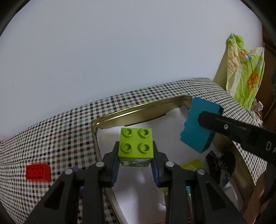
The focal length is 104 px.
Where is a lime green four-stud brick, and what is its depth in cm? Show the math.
Location: (136, 145)
Endpoints: (118, 147), (153, 147)
Apparent span = 153 − 118 = 35 px
Actual span ≈ 3.4 cm
Depth = focal length × actual span / apparent span = 104 × 3.4 / 35 = 10.1 cm
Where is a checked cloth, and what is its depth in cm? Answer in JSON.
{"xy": [51, 134], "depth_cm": 28.4}
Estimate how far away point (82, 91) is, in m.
0.332
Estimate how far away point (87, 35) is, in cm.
19.7
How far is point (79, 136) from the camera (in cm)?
29.0
